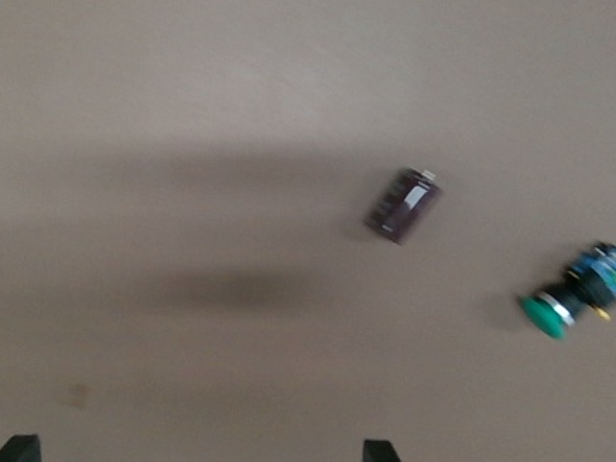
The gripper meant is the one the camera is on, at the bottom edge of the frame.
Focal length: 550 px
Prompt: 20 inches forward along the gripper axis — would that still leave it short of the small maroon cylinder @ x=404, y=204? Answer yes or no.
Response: No.

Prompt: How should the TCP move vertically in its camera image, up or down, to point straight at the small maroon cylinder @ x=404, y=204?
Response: Head up to aim at the small maroon cylinder @ x=404, y=204.

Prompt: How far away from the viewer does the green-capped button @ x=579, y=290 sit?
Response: It's roughly 16.0 inches from the lens.

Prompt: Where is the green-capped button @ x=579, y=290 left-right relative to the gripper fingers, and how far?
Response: Looks like 10.5 inches right.

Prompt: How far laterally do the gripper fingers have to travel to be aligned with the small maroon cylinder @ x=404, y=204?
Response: Looks like 5.1 inches right.

